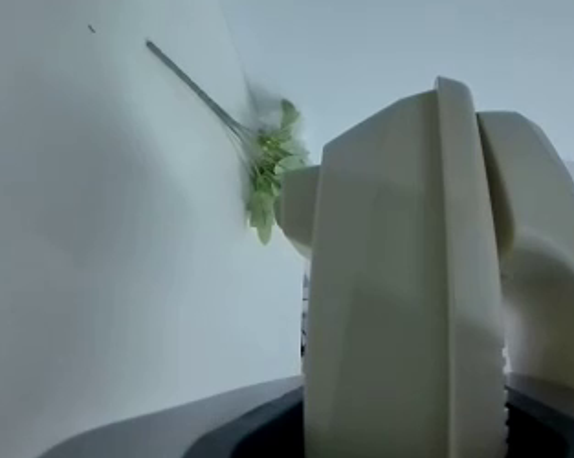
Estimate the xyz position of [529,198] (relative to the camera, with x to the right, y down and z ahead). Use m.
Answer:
(0.074, -0.011, 0.064)

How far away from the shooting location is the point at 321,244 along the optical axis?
0.09m

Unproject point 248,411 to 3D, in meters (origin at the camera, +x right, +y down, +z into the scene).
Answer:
(-0.014, 0.052, 0.076)

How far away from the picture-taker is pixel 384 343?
65 mm

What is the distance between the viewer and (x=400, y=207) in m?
0.07

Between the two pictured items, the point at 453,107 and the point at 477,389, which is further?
the point at 453,107

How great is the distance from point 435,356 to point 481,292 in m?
0.02

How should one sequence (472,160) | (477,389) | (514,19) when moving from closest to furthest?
(477,389) < (472,160) < (514,19)

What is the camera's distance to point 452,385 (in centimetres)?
5.1

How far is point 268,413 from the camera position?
0.240 feet

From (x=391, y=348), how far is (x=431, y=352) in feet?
0.03

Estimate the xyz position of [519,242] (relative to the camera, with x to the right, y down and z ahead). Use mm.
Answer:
(68, 4, 62)

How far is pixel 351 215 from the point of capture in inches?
3.26

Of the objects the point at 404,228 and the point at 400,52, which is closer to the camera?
the point at 404,228

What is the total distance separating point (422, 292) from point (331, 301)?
0.03 m

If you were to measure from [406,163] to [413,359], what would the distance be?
0.188 ft

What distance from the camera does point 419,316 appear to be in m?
0.06

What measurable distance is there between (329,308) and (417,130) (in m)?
0.06

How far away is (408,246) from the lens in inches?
2.73

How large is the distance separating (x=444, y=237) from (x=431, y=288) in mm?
15

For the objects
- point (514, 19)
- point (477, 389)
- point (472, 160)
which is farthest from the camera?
point (514, 19)

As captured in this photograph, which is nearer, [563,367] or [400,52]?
[563,367]

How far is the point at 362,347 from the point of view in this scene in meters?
0.07
